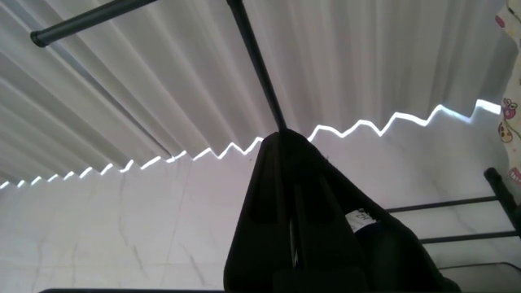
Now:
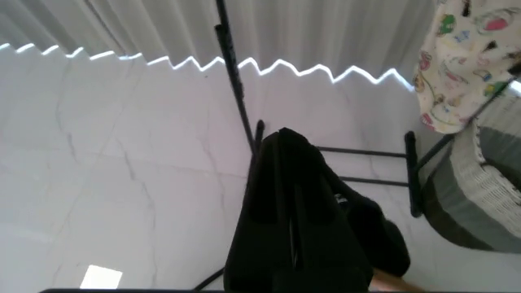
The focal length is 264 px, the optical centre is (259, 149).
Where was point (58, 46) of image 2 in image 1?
[112, 164]
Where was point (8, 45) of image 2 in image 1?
[72, 173]
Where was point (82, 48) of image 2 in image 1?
[133, 160]
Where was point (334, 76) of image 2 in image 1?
[380, 128]
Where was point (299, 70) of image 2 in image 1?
[341, 131]
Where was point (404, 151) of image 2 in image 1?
[492, 193]
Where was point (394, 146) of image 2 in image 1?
[478, 190]
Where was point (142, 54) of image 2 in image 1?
[186, 152]
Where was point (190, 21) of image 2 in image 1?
[226, 114]
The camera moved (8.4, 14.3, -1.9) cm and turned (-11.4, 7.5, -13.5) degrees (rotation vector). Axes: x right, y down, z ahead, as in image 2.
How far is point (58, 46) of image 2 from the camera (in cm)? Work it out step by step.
In image 1: (112, 164)
Lens distortion: too large to triangulate
Estimated depth ≈ 161.8 cm
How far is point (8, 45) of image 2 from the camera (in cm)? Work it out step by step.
In image 1: (72, 173)
Lens distortion: too large to triangulate
Estimated depth ≈ 164.9 cm
